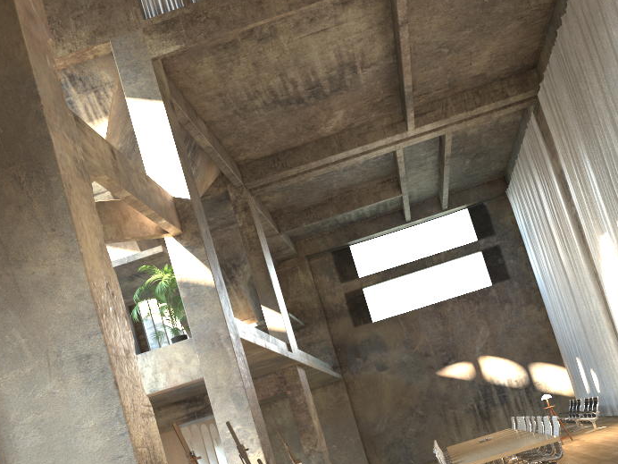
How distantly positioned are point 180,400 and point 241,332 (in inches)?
279

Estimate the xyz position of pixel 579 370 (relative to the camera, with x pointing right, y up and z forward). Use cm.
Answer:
(880, -445, 2473)

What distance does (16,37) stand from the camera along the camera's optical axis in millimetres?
6714

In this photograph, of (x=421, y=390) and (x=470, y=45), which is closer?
(x=470, y=45)

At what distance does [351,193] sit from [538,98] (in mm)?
7650

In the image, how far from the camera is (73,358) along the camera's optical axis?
6.04 m

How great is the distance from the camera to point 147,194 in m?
12.1

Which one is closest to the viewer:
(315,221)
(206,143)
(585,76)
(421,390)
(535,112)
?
(585,76)

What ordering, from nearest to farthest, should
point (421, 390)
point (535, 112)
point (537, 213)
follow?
point (535, 112)
point (537, 213)
point (421, 390)

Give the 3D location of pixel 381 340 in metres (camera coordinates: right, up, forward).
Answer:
(2.73, -4.03, 29.17)

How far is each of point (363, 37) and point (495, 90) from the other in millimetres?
5437

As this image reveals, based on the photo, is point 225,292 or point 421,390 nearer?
point 225,292

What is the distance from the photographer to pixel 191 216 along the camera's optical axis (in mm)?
13490

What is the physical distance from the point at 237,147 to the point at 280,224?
656cm

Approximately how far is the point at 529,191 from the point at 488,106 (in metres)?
5.21

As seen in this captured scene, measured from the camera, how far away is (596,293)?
66.3 feet

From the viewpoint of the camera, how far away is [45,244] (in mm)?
6282

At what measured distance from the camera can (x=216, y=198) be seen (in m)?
21.6

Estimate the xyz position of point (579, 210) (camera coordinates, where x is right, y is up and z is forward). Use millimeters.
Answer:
(6787, 552, 19634)

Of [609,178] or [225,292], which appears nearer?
[225,292]

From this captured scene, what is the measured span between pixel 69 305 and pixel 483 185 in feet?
82.1

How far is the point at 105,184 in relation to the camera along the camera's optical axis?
35.1 ft

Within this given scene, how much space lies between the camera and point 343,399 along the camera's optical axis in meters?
28.6
